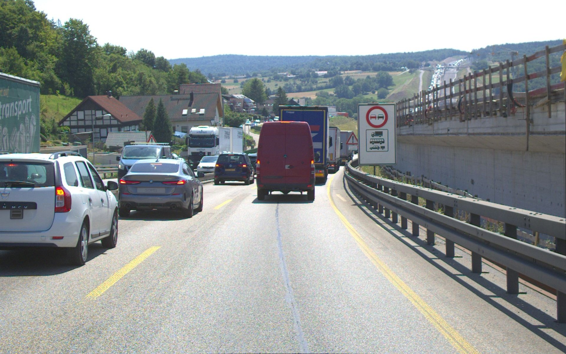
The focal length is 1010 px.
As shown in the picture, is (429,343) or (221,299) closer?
(429,343)

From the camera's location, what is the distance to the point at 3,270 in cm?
1316

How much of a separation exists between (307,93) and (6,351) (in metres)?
45.0

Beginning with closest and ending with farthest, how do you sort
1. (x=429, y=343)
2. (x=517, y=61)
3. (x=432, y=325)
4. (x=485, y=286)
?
1. (x=429, y=343)
2. (x=432, y=325)
3. (x=485, y=286)
4. (x=517, y=61)

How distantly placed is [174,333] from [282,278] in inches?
160

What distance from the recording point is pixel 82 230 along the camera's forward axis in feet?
42.9

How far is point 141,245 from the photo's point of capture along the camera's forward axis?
1676cm

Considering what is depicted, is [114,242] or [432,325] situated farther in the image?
[114,242]

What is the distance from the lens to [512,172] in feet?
124

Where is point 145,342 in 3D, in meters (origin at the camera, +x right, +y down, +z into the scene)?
(-1.12, 1.37, 8.30)

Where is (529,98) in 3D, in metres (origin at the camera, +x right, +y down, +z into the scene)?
(7.41, -2.23, 30.09)

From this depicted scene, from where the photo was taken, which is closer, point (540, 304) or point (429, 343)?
point (429, 343)

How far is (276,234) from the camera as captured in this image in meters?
19.2

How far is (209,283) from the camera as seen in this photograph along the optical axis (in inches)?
476

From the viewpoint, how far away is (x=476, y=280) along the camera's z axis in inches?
499

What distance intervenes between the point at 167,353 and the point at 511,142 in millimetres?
28737

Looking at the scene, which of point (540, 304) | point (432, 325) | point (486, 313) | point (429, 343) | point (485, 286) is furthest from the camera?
point (485, 286)

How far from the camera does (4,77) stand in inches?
1208

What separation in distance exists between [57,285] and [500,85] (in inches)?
953

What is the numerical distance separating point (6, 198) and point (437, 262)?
6.17 meters

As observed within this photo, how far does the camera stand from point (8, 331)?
8.77 metres

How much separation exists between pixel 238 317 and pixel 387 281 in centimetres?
318

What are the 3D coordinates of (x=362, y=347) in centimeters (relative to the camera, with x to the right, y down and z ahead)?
(66, 140, 820)
